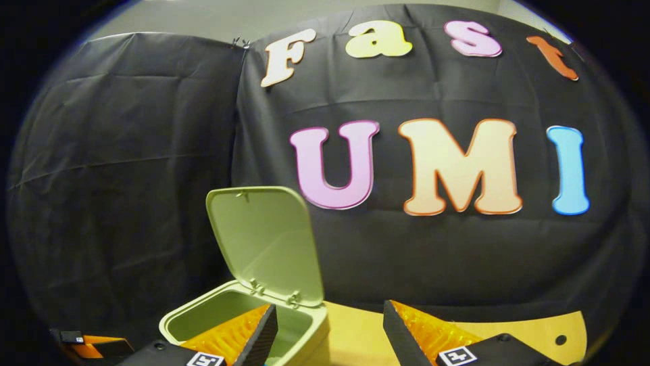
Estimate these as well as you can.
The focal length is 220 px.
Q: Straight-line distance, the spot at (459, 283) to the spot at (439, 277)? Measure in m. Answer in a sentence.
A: The distance from the spot at (459, 283) to the spot at (439, 277) is 0.076 m.
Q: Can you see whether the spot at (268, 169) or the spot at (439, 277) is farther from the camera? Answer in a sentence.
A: Depth comparison of the spot at (268, 169) and the spot at (439, 277): the farther is the spot at (268, 169).
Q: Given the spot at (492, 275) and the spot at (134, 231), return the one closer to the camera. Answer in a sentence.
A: For the spot at (492, 275) versus the spot at (134, 231), closer to the camera is the spot at (492, 275).
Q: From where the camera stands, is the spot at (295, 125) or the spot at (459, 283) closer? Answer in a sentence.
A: Between the spot at (295, 125) and the spot at (459, 283), the one more in the foreground is the spot at (459, 283).
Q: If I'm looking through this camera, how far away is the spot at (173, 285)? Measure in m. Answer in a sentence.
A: The camera sees the spot at (173, 285) at a depth of 0.641 m.
